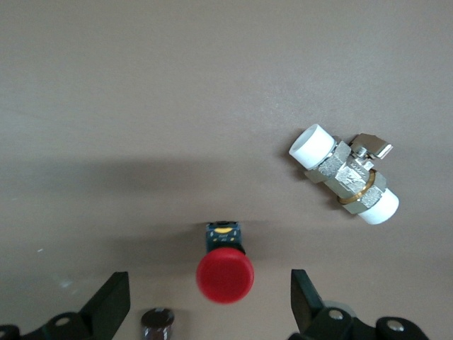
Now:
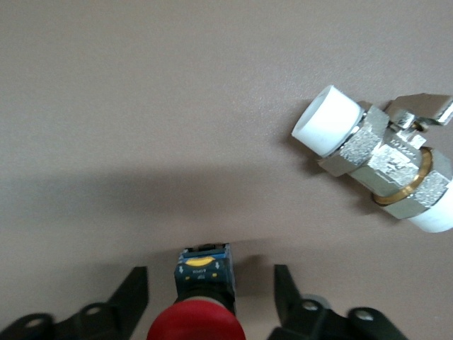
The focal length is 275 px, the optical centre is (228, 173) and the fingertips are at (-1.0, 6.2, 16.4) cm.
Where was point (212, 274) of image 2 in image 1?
[231, 238]
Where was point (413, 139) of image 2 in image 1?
[366, 163]
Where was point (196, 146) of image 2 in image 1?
[222, 153]
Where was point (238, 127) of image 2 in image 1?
[252, 142]
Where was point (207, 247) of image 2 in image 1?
[224, 223]
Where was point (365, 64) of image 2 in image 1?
[343, 108]
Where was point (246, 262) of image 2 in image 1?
[249, 235]
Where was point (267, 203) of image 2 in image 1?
[267, 196]
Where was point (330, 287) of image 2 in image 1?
[304, 258]
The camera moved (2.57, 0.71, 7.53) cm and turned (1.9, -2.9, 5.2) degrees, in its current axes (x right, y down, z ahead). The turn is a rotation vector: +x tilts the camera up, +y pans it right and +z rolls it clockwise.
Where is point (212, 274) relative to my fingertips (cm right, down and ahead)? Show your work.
Same point in image 1: (231, 238)
Lens distortion: small
Without the rotation = (231, 238) rotated by (-1.9, 2.9, -5.2) degrees = (251, 247)
Shift in x = 251 - 212 = 39 px
Pixels from centre = 251 - 228 = 23 px
Depth = (focal length · move right - pixels from centre · move ahead) / shift = (275 · 2.57 - 23 · 7.53) / 39 = (706.75 - 173.19) / 39 = 533.56 / 39 = 13.7 cm
Right of the camera = (x - centre x) · depth / focal length = (212 - 228) · 13.7 / 275 = -0.8 cm
Down from the camera = (y - centre y) · depth / focal length = (274 - 173) · 13.7 / 275 = 5.0 cm
From the fingertips = (right, down, depth) - fingertips = (-0.8, 5.0, 13.7) - (-1.0, 6.2, 16.4) = (0.2, -1.2, -2.7) cm
Between the fingers? maybe
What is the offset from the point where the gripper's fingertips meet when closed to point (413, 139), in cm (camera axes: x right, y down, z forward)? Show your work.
Same point in image 1: (366, 163)
Lens distortion: small
Without the rotation = (366, 163) rotated by (-1.9, 2.9, -5.2) degrees = (383, 159)
Shift in x = 383 - 413 = -30 px
Pixels from centre = 383 - 228 = 155 px
Depth = (focal length · move right - pixels from centre · move ahead) / shift = (275 · 2.57 - 155 · 7.53) / (-30) = (706.75 - 1167.15) / (-30) = -460.4 / (-30) = 15.3 cm
Right of the camera = (x - centre x) · depth / focal length = (413 - 228) · 15.3 / 275 = 10.3 cm
Down from the camera = (y - centre y) · depth / focal length = (139 - 173) · 15.3 / 275 = -1.9 cm
From the fingertips = (right, down, depth) - fingertips = (10.3, -1.9, 15.3) - (-1.0, 6.2, 16.4) = (11.3, -8.1, -1.1) cm
Between the fingers? no
